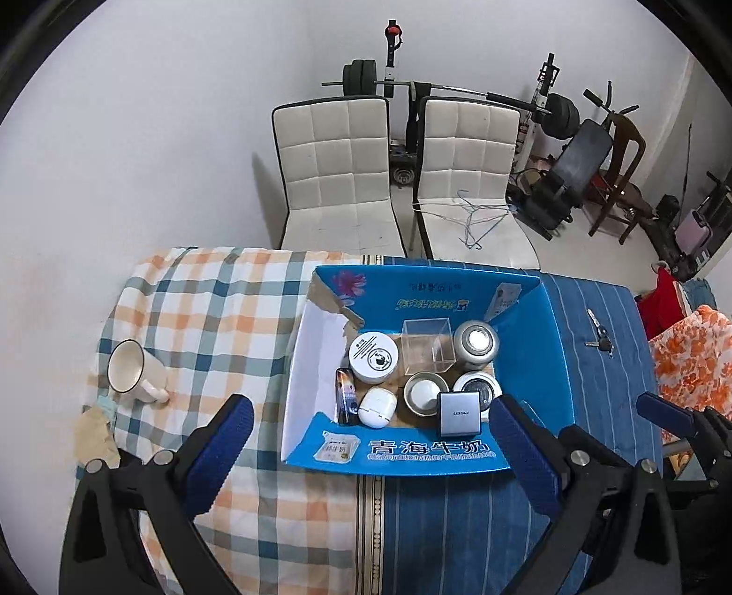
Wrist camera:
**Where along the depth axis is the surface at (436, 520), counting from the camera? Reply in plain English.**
The camera is separated from the surface at (436, 520) by 29.8 cm.

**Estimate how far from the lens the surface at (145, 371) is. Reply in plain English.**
The scene depth at the surface at (145, 371) is 34.6 cm.

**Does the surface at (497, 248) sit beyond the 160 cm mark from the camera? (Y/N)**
N

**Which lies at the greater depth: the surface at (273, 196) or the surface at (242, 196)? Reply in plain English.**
Between the surface at (242, 196) and the surface at (273, 196), the one that lies farther from the camera is the surface at (273, 196).

